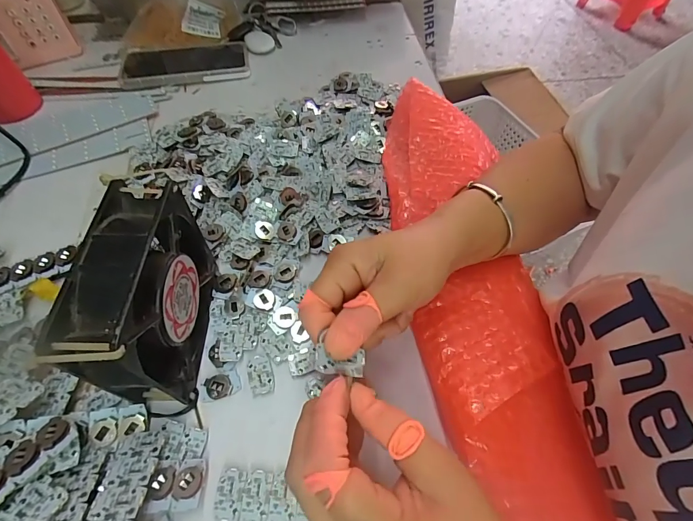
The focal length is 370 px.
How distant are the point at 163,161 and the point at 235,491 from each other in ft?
1.066

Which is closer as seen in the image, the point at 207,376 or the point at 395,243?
the point at 395,243

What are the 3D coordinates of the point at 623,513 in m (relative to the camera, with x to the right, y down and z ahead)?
(0.142, 0.130, 0.188)

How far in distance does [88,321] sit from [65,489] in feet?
0.385

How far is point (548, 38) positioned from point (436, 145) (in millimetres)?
2037

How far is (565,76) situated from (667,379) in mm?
2040

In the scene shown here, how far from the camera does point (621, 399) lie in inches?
7.66

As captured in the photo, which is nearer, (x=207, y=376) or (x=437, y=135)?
(x=207, y=376)

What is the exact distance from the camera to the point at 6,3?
0.446 metres

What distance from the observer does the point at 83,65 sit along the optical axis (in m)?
0.506

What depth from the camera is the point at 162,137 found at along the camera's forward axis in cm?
41.4

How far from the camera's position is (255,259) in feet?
1.109

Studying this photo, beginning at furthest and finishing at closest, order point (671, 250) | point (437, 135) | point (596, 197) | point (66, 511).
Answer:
point (437, 135) → point (596, 197) → point (66, 511) → point (671, 250)

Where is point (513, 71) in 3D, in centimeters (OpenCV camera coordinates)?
(55.6, -62.8, 122.3)

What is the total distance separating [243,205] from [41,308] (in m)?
0.189

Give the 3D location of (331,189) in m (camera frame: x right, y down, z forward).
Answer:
(-0.015, -0.070, 0.364)

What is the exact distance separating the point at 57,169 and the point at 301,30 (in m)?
0.389

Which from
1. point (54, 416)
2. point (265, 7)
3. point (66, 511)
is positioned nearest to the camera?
point (66, 511)

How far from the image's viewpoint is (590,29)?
6.449ft

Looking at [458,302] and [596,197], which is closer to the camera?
[458,302]

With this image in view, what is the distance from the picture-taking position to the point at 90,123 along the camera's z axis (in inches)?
17.02

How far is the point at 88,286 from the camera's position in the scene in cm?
19.8

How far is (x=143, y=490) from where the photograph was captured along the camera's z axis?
226 millimetres
